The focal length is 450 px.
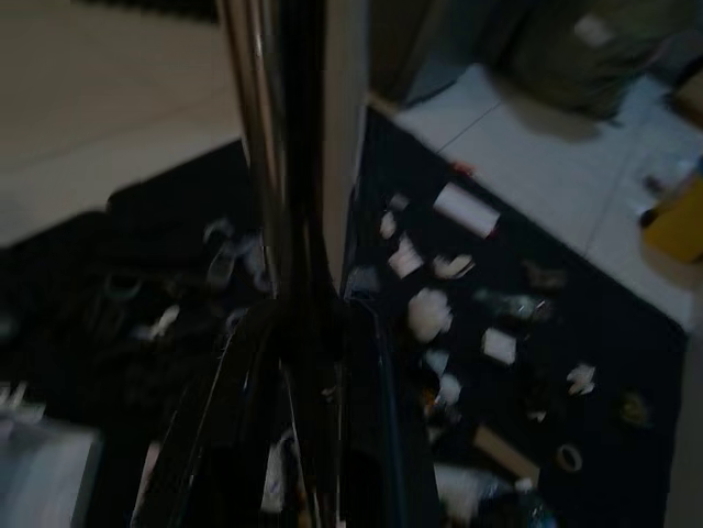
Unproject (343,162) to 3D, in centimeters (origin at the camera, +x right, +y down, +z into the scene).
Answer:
(-0.2, -1.7, 7.5)

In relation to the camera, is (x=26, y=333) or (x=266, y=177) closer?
(x=266, y=177)

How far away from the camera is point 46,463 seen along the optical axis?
0.597m

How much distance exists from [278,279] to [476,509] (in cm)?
72.6

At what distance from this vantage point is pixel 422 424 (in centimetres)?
6.9

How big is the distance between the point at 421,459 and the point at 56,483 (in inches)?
28.26

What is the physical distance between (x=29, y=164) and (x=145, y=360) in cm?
52.0

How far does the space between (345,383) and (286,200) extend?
3.2 cm

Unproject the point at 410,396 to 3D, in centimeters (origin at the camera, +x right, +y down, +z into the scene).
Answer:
(0.9, 2.2, 7.3)

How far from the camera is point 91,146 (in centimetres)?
95.7

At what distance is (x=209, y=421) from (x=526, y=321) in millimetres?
1045

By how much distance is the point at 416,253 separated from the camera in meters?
1.051

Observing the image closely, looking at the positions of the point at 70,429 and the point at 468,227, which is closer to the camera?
the point at 70,429

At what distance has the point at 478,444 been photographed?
80.7 centimetres

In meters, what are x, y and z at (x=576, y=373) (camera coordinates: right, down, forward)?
(0.479, 0.244, 0.958)

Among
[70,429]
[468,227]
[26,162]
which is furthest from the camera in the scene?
[468,227]

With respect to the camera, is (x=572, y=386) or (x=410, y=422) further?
(x=572, y=386)

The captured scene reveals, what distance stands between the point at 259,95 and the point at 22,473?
0.734m

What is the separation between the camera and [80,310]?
70.4 centimetres

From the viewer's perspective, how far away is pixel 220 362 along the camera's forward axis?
82 millimetres

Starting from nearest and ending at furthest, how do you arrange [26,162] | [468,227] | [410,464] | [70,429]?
[410,464] → [70,429] → [26,162] → [468,227]

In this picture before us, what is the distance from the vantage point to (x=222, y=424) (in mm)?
68

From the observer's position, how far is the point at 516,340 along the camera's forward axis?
98.5 centimetres
